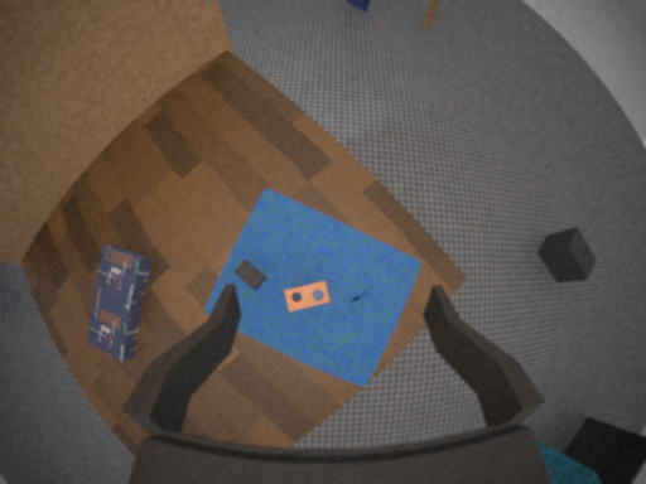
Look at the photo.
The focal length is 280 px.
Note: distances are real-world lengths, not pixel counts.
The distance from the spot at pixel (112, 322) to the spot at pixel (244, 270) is 273 millimeters.
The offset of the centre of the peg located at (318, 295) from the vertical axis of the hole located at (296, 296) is 30 millimeters.
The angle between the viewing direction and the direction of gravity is 10°.
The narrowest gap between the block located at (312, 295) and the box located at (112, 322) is 260 millimeters.
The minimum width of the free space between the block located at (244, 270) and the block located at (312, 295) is 39 millimeters.
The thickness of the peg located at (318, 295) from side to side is 15 millimeters.
